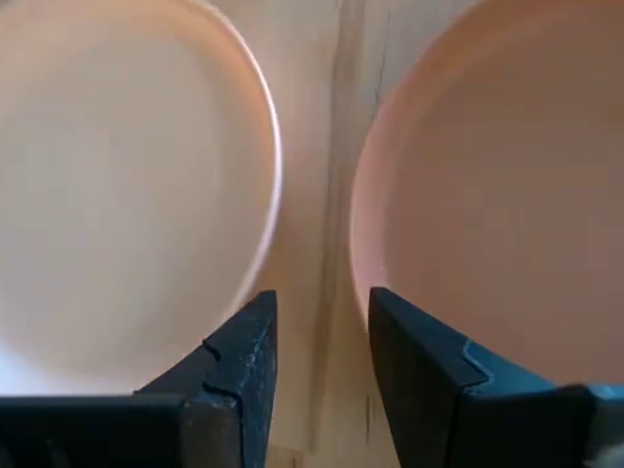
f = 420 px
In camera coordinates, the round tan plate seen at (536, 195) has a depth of 0.156 meters.
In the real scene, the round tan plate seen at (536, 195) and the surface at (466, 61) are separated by 0.058 meters, point to point.
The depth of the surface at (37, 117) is 0.197 meters.
